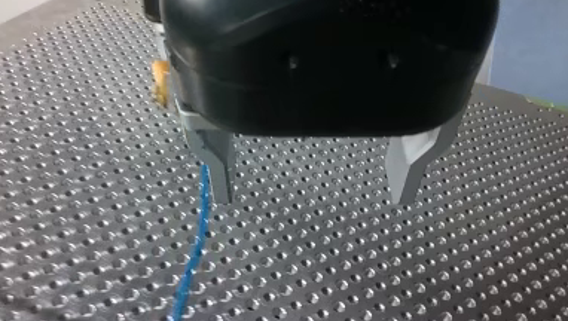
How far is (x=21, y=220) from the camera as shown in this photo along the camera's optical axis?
1.114 feet

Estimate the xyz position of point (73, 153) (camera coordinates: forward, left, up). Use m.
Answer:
(0.406, 0.189, 0.006)

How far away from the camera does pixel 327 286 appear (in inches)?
13.32

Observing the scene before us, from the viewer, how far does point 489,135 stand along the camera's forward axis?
55.1cm

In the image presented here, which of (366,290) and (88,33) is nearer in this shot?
(366,290)

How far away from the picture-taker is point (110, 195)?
37.8cm

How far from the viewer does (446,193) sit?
17.81 inches

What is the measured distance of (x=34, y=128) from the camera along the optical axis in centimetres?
42.4

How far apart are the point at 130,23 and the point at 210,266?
0.430 m

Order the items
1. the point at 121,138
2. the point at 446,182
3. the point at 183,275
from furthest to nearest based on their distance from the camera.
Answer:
the point at 446,182
the point at 121,138
the point at 183,275

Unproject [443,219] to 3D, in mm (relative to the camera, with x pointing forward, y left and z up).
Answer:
(419, -148, -54)

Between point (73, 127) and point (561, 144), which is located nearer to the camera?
point (73, 127)

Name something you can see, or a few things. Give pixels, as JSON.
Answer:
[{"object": "blue cable", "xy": [195, 248]}]

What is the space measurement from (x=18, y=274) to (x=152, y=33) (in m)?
0.401

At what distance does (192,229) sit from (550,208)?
1.170 ft

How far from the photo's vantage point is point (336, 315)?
32.0 cm

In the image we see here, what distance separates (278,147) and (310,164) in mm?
38

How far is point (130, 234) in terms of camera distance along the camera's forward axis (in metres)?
0.347
